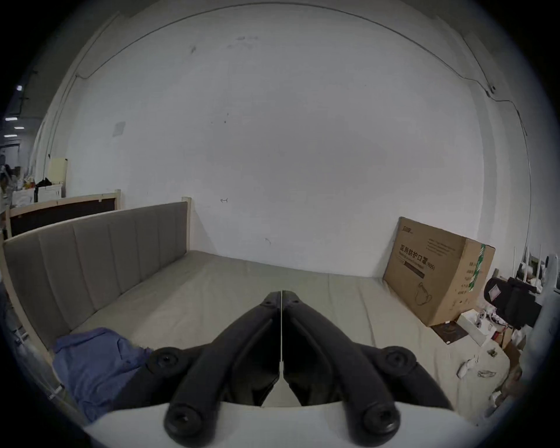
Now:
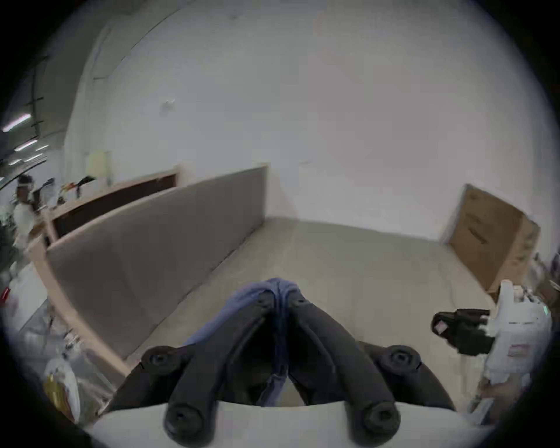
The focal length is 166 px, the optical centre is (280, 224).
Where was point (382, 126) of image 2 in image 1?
[305, 163]
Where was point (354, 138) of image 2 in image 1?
[274, 177]
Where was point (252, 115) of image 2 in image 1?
[185, 148]
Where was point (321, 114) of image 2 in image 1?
[245, 152]
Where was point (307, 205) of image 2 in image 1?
[226, 242]
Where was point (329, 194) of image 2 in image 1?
[247, 231]
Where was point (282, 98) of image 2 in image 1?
[213, 135]
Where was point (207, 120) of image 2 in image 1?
[148, 149]
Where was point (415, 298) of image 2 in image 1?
hidden
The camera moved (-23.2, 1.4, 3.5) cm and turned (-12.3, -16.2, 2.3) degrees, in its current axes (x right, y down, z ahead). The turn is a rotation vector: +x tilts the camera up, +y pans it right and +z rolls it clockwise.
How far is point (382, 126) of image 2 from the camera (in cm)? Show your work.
Match in image 1: (305, 163)
Lens distortion: too large to triangulate
Depth by eye ≈ 77.1 cm
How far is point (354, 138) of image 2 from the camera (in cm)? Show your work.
Match in image 1: (274, 177)
Lens distortion: too large to triangulate
Depth by eye ≈ 86.3 cm
